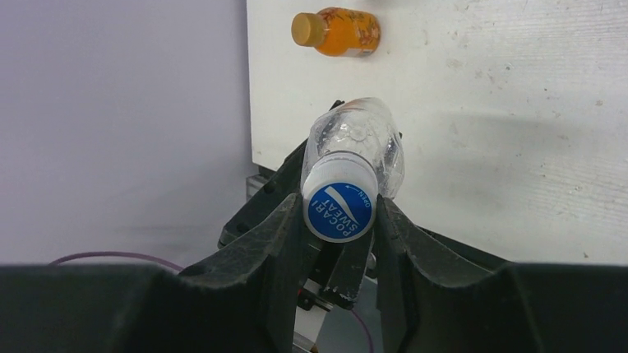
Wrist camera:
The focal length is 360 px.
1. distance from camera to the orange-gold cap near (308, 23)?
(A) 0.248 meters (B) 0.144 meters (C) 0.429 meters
C
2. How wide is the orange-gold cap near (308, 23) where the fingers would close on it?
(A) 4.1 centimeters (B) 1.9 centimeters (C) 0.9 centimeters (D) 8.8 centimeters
A
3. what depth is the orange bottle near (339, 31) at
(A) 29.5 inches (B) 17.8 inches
B
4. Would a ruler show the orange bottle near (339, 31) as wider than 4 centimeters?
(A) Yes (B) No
A
